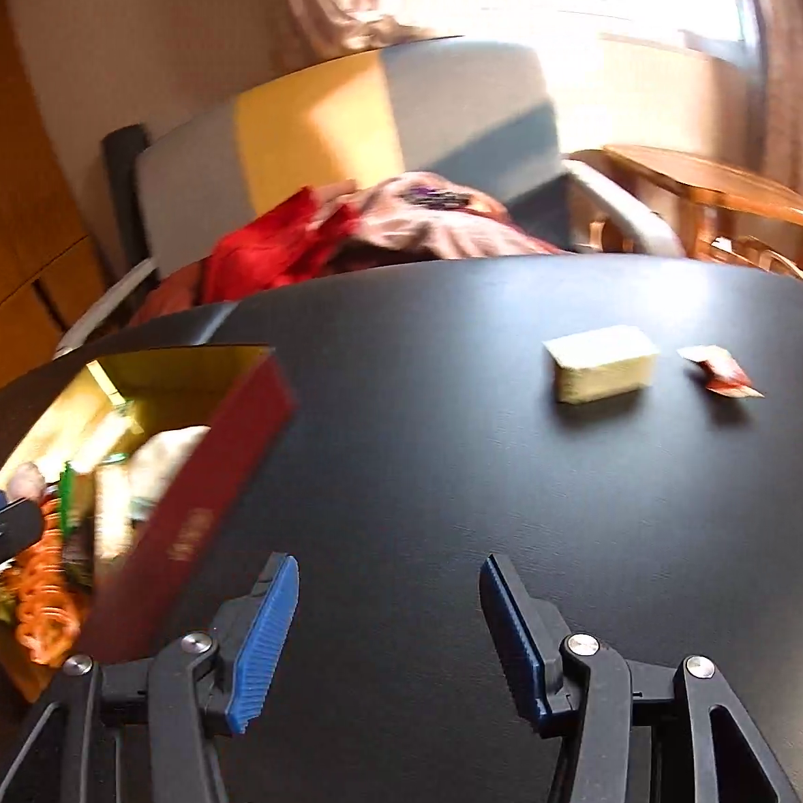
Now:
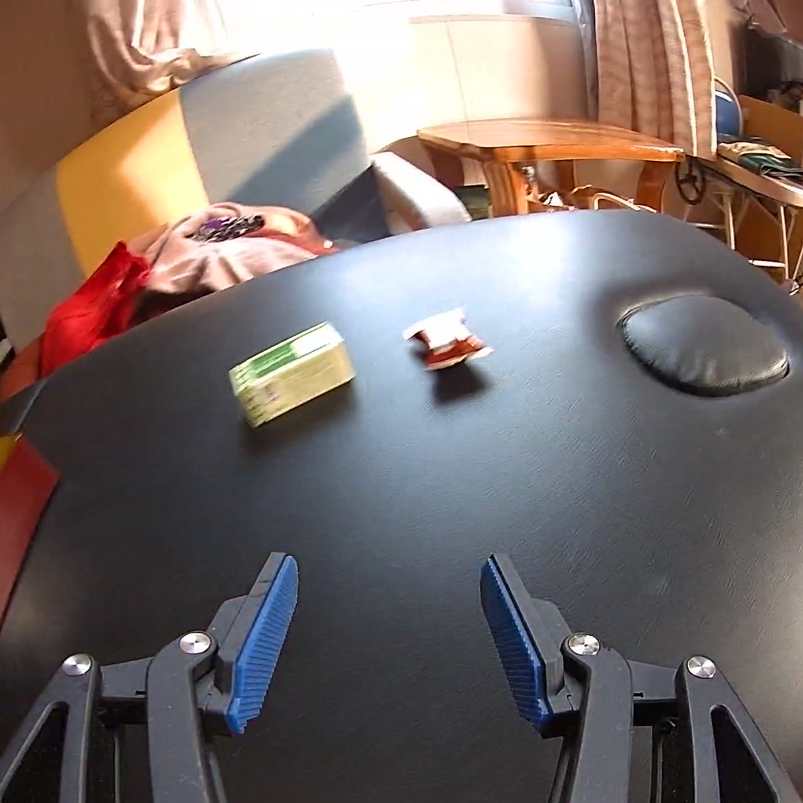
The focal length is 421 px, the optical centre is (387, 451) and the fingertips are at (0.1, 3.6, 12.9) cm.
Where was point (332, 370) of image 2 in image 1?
[638, 375]
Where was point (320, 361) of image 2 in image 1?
[638, 364]
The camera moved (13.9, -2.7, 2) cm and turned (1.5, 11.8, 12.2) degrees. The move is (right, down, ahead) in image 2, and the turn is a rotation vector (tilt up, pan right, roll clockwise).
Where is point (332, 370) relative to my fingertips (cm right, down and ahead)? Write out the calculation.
Match in image 1: (638, 375)
Lens distortion: too large to triangulate
Depth by eye ≈ 26.0 cm
Right of the camera = (x - centre x) · depth / focal length = (332 - 387) · 26.0 / 421 = -3.4 cm
Down from the camera = (y - centre y) · depth / focal length = (370 - 451) · 26.0 / 421 = -5.0 cm
From the fingertips = (right, down, depth) - fingertips = (-3.4, -5.0, 26.0) - (0.1, 3.6, 12.9) = (-3.5, -8.6, 13.1) cm
Would the fingertips close on that exact spot? no
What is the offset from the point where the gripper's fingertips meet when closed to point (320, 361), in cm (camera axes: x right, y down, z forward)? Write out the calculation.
Match in image 1: (638, 364)
Lens distortion: too large to triangulate
Depth by eye ≈ 25.2 cm
Right of the camera = (x - centre x) · depth / focal length = (320 - 387) · 25.2 / 421 = -4.0 cm
Down from the camera = (y - centre y) · depth / focal length = (361 - 451) · 25.2 / 421 = -5.4 cm
From the fingertips = (right, down, depth) - fingertips = (-4.0, -5.4, 25.2) - (0.1, 3.6, 12.9) = (-4.1, -9.0, 12.3) cm
Would the fingertips close on that exact spot? no
